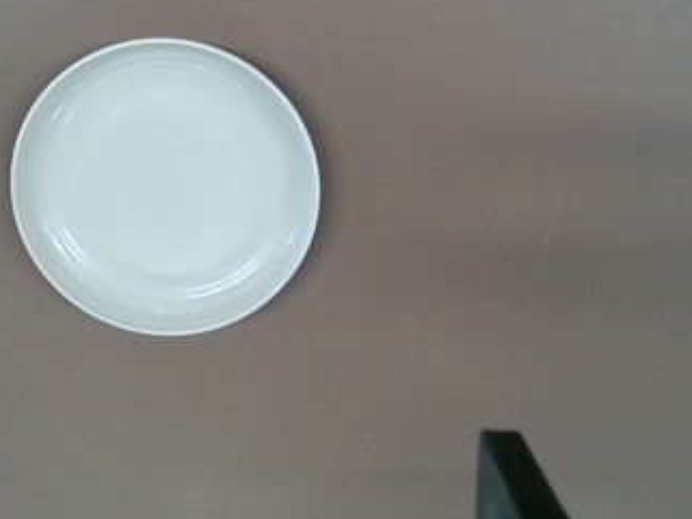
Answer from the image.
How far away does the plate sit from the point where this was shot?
0.557 m
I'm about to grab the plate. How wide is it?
0.199 m
